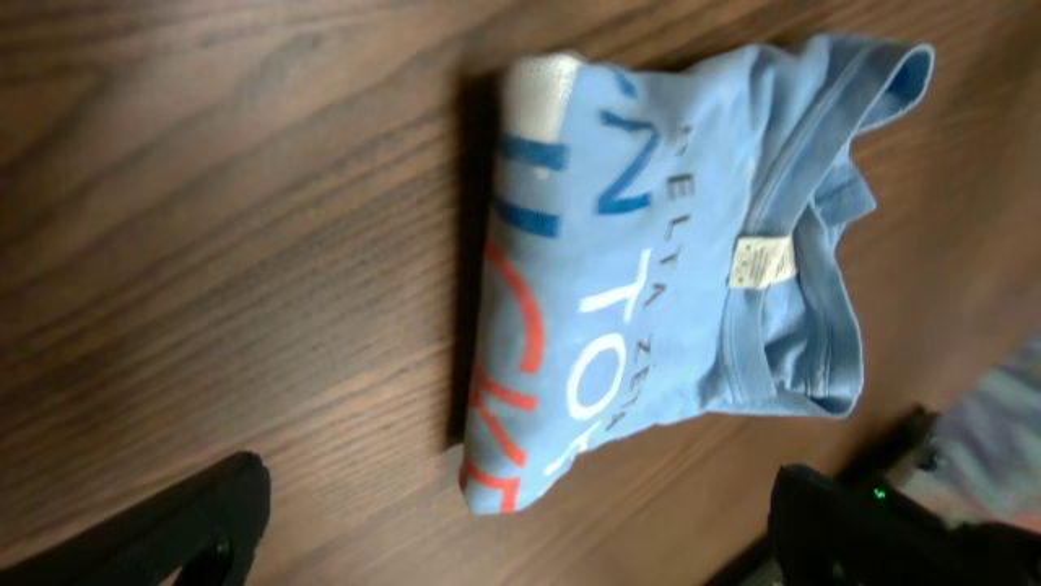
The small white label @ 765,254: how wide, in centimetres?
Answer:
2.6 centimetres wide.
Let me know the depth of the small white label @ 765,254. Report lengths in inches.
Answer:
Approximately 10.3 inches.
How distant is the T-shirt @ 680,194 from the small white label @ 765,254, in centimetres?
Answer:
That's roughly 8.0 centimetres.
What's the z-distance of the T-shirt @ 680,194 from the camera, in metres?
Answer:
Around 0.209 metres.
